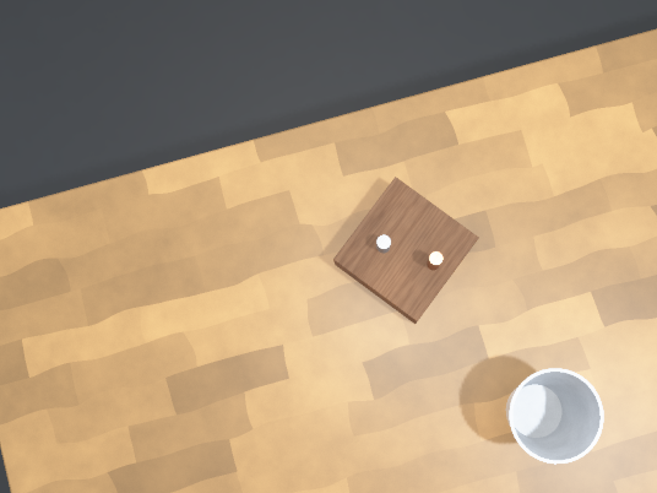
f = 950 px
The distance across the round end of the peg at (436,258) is 1.3 cm.
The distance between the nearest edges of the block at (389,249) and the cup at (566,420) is 11.3 cm.
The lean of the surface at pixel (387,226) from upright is 90°.
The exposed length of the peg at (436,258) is 4.4 cm.
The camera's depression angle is 82°.
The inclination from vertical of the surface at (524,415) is 90°.
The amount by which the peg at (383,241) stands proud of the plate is 3.2 cm.
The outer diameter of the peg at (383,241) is 1.3 cm.
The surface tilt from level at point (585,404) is 83°.
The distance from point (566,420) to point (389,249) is 24.3 cm.
